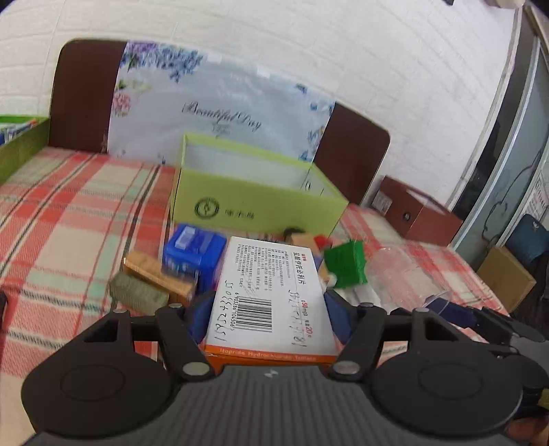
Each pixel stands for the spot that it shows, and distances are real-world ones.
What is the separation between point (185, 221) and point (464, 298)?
66.1cm

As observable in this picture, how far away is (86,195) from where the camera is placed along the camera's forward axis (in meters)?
0.321

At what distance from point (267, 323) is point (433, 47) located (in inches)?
33.46

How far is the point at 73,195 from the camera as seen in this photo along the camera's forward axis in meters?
0.306

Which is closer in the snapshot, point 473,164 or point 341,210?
point 341,210

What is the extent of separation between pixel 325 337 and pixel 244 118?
495mm

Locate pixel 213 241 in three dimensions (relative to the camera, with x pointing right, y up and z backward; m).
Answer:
(-0.061, -0.010, -0.268)

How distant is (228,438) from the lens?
3.7 centimetres

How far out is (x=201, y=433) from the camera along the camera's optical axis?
0.037 m

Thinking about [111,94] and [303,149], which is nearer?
[111,94]

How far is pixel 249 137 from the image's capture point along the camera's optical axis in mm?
532

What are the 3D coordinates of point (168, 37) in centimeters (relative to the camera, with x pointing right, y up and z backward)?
(-20.9, 39.4, -37.5)

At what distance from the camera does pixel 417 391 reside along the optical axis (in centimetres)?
4.5

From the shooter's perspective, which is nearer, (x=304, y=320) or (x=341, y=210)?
(x=304, y=320)

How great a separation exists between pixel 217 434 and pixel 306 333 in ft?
0.261

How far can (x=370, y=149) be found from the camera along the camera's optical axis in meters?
0.627

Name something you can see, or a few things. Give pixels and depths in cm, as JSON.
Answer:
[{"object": "white medicine box", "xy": [271, 292], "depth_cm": 13.4}, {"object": "open lime-green box", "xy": [254, 202], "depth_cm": 36.7}]

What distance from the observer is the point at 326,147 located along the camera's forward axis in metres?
0.595
